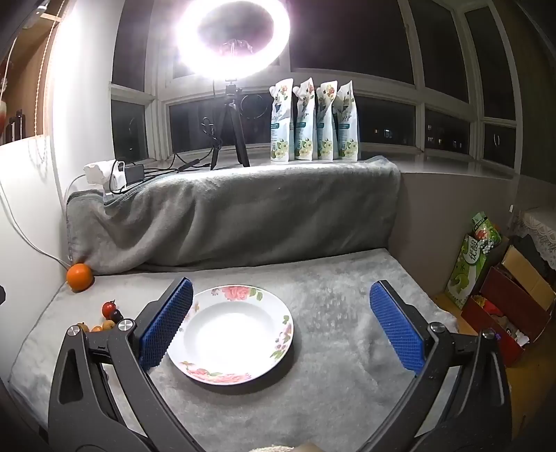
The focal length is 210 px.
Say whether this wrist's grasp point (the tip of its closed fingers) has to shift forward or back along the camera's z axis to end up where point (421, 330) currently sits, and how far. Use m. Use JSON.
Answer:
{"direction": "back", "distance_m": 0.070}

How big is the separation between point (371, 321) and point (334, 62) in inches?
49.39

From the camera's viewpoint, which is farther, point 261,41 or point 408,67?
point 408,67

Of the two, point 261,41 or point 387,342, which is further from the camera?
point 261,41

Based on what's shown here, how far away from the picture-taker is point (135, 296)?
0.340m

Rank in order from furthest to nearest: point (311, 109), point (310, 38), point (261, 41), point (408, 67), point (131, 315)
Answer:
point (408, 67) → point (310, 38) → point (311, 109) → point (261, 41) → point (131, 315)

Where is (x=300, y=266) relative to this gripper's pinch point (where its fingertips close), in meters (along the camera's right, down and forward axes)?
(0.040, 0.059, 0.301)

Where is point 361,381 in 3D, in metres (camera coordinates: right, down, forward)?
(0.096, 0.191, 0.186)

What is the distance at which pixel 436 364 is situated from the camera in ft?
0.135

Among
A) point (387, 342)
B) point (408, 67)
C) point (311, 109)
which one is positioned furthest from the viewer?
point (408, 67)

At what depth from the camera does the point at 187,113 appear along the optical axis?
1.013m

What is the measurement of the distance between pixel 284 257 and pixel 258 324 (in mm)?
181

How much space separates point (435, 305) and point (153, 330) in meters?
0.390

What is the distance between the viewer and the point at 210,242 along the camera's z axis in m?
0.409

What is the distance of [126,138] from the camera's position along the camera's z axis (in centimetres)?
77.7

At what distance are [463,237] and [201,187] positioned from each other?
76.8 centimetres

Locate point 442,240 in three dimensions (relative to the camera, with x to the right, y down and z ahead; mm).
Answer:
(484, 63, 501)

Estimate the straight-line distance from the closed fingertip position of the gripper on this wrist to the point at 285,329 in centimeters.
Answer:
16.7

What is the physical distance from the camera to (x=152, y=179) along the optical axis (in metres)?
0.381

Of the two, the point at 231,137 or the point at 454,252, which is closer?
the point at 231,137

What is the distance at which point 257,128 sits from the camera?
43.19 inches

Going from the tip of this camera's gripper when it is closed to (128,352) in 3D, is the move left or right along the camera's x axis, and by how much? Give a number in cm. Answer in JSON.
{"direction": "left", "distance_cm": 5.2}

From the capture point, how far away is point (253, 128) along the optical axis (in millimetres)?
1095

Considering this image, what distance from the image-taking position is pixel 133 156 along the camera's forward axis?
0.876 metres

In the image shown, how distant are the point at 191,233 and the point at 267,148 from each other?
0.828 metres

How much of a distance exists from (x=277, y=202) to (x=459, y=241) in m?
0.608

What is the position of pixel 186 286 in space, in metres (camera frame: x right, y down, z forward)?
(-0.048, 0.034, 0.098)
